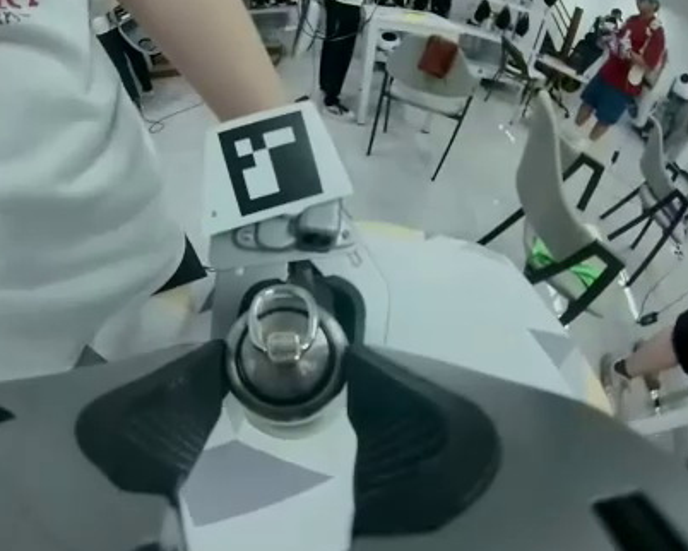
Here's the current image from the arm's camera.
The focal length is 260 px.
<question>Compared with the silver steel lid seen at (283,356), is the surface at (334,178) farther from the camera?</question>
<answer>Yes.</answer>
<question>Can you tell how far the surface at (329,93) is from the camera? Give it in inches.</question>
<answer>63.4 inches.</answer>
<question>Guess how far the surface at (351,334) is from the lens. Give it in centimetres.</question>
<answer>18.9 centimetres.</answer>
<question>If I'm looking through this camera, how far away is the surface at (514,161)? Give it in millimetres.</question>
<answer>1764 millimetres.</answer>
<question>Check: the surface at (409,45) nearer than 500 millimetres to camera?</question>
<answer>No.</answer>
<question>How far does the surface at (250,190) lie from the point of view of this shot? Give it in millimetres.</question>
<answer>133 millimetres.</answer>
